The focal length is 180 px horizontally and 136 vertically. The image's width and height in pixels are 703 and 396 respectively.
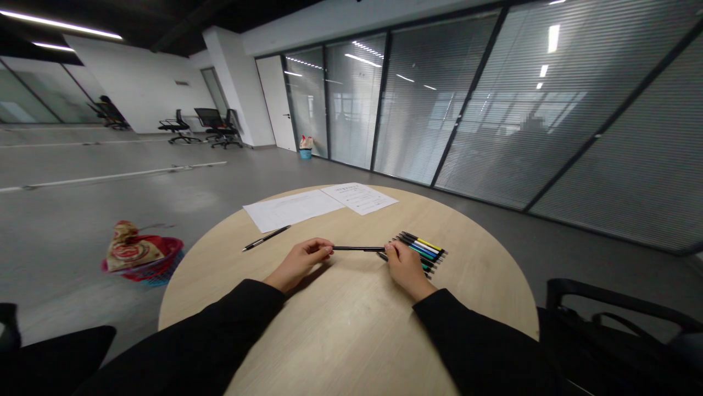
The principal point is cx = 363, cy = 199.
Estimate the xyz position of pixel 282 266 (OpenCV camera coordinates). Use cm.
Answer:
(-15.4, 16.9, 33.2)

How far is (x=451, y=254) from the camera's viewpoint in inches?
18.89

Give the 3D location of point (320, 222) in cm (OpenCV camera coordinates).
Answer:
(-14.4, 10.1, 57.6)

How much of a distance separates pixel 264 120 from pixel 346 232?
521.4 centimetres

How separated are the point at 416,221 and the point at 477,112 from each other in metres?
8.07

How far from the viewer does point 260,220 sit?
558 millimetres

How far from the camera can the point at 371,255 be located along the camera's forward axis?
1.506ft

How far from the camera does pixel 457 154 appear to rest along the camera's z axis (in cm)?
397.0

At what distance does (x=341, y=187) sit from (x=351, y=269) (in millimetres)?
527

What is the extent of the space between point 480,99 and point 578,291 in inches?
301.77

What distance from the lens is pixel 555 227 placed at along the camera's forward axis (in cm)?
198.5

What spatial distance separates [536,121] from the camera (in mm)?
5238

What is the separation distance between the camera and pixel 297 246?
0.38 m

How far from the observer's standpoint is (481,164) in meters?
3.26

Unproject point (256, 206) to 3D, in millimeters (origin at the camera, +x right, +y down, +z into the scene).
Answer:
(-389, 36, 635)

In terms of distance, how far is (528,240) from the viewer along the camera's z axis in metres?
2.01
